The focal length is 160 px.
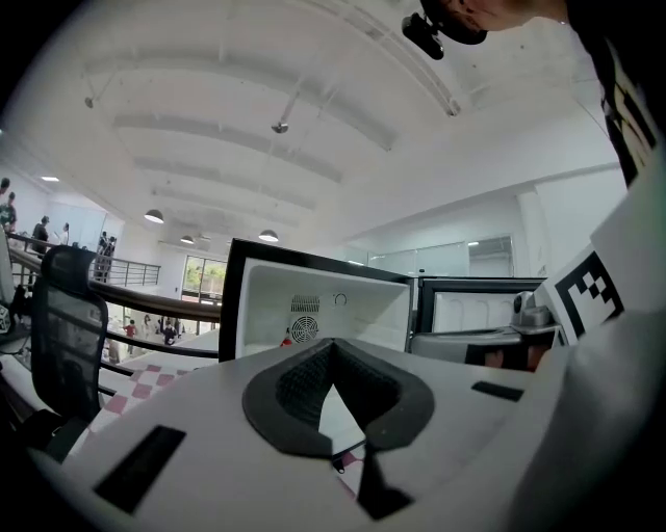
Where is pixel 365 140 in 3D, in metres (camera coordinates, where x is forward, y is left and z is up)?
(2.351, -0.595, 2.224)

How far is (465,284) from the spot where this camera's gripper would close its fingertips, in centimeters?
33.4

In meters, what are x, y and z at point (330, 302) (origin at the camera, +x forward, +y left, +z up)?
(0.480, 0.007, -0.120)

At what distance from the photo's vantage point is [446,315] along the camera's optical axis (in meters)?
0.304

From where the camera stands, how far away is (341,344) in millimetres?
97

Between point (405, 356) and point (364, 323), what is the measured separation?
0.418 meters

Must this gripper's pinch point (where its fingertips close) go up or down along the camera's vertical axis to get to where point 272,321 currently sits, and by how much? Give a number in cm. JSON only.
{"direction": "down", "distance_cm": 9.5}

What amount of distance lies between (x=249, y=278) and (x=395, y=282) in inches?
11.63

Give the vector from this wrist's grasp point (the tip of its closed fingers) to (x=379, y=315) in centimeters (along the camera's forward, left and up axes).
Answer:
(31.8, -12.6, -9.3)

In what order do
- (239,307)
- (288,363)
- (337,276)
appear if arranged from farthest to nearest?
(337,276) → (239,307) → (288,363)

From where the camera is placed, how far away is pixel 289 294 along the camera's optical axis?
413mm

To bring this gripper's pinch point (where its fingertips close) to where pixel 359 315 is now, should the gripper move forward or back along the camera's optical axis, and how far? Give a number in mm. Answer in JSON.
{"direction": "forward", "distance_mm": 379}

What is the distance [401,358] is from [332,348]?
0.045 m

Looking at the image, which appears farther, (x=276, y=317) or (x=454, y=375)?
(x=276, y=317)

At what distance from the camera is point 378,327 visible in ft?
1.390

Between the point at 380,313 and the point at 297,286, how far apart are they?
247mm

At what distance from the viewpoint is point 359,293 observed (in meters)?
0.502

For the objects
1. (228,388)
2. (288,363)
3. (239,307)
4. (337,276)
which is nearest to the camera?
(228,388)

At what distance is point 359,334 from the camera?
47.5 cm

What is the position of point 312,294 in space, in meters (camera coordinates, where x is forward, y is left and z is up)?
(0.450, 0.058, -0.088)

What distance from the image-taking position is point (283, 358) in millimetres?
74

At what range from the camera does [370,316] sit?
451 mm

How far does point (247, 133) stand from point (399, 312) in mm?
3508

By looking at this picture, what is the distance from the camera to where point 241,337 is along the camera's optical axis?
0.559ft

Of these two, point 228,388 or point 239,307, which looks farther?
point 239,307

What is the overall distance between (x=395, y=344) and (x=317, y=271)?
305mm

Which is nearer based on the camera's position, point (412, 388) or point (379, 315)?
point (412, 388)
